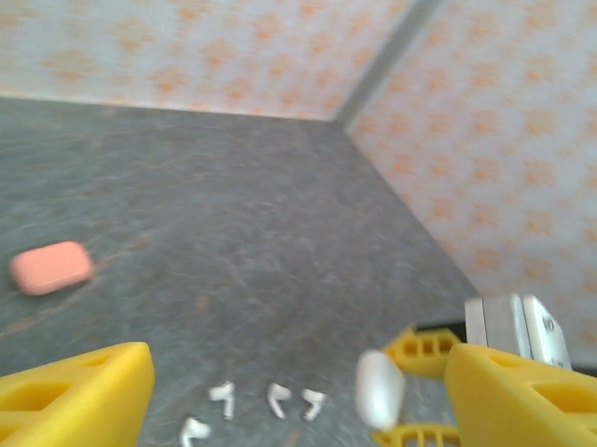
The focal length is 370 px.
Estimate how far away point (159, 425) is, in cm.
31.5
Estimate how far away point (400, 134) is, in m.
0.868
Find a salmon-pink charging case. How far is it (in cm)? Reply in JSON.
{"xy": [42, 270], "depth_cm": 32.8}
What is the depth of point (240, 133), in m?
0.670
